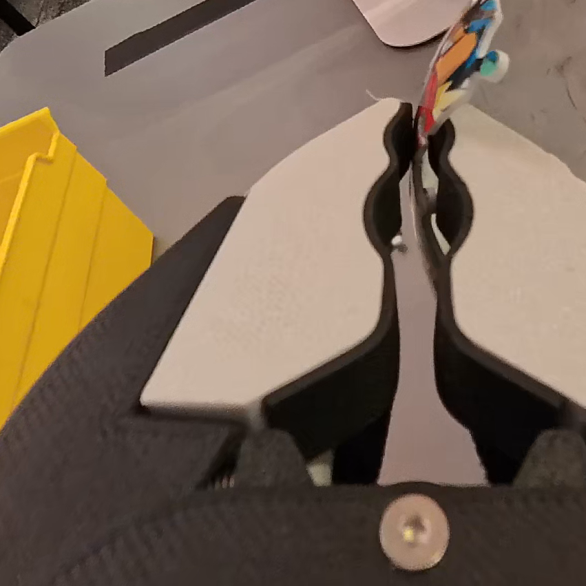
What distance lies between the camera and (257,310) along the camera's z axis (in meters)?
0.080

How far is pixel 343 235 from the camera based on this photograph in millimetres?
87

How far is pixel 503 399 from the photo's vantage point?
0.069m

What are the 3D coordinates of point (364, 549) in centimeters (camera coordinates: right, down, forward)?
(0.7, 2.1, 5.5)

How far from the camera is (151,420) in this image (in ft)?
0.239

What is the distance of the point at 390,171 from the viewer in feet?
0.315

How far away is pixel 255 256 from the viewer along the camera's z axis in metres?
0.087

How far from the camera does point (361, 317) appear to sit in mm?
76

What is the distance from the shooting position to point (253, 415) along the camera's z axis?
0.231 feet

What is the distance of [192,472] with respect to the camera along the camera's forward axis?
0.221ft
